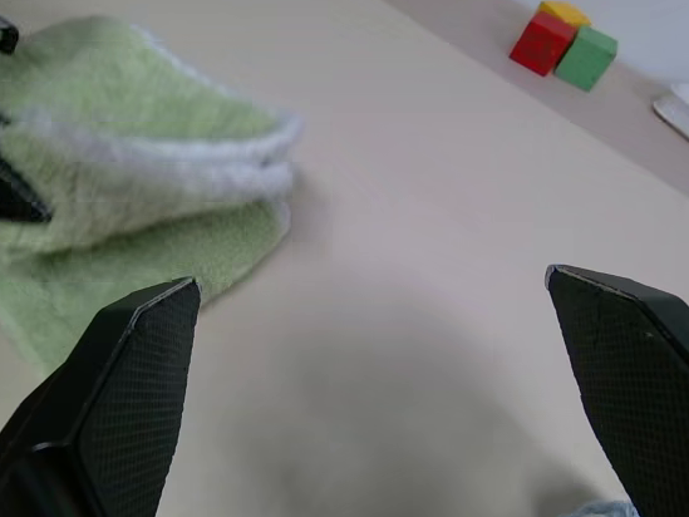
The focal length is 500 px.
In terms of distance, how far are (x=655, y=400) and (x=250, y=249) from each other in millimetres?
173

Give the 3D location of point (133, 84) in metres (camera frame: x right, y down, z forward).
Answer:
(-0.106, -0.088, 0.246)

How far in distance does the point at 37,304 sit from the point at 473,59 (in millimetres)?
398

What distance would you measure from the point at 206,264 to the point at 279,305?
0.04m

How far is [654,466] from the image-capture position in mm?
71

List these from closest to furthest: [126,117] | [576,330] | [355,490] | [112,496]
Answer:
[112,496] → [576,330] → [355,490] → [126,117]

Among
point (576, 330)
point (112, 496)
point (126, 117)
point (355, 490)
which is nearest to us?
point (112, 496)

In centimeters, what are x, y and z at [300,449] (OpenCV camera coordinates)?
(-1.6, 6.8, 17.4)

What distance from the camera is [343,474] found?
0.17 meters

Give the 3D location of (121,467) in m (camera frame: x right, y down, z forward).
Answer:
(-0.029, 0.028, 0.064)

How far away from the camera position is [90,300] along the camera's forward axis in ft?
0.59

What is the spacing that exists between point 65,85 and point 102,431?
232 mm

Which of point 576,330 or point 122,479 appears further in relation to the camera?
point 576,330

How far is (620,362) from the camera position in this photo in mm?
79

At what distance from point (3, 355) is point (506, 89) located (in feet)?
1.32

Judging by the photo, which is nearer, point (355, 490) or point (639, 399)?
point (639, 399)

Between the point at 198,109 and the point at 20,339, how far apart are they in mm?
135

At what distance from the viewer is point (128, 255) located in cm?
19.4

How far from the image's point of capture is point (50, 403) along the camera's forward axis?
0.06 metres

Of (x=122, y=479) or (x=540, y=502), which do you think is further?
(x=540, y=502)

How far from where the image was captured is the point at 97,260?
0.19 metres

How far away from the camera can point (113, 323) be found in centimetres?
7.1

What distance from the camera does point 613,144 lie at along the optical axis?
1.362ft
